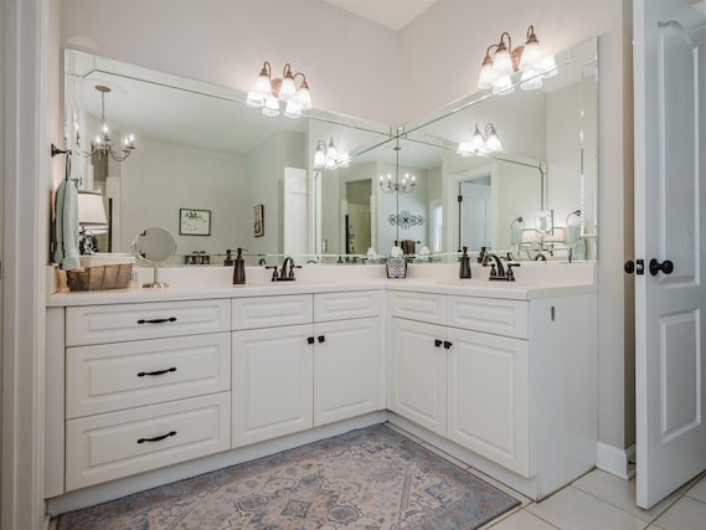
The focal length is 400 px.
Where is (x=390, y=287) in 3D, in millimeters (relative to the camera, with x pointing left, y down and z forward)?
(-222, 133, 2378)

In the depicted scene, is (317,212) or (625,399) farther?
(317,212)

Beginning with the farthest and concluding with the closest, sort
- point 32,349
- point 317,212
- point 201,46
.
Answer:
point 317,212 → point 201,46 → point 32,349

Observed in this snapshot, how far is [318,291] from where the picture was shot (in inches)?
85.0

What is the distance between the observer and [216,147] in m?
2.40

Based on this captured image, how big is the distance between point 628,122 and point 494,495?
180 centimetres

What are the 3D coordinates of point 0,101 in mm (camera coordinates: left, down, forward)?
(1075, -500, 1199)

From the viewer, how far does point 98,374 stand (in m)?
1.59

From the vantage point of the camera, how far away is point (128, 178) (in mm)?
2125

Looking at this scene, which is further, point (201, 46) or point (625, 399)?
point (201, 46)

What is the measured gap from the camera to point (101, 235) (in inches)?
80.2

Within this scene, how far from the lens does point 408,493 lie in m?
1.70

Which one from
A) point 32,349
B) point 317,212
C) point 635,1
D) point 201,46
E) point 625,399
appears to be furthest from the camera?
point 317,212

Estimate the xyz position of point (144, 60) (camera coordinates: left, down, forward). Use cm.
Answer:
(114, -112, 216)

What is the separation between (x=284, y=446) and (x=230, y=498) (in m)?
0.45

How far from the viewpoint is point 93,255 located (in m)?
1.99

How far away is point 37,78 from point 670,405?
8.76ft

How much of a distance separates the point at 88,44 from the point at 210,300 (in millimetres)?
1464

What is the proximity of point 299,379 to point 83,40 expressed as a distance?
2.04m

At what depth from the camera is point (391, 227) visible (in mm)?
3129

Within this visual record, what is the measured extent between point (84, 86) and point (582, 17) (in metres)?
2.54

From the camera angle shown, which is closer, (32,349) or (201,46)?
(32,349)

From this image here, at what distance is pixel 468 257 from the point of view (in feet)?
8.47
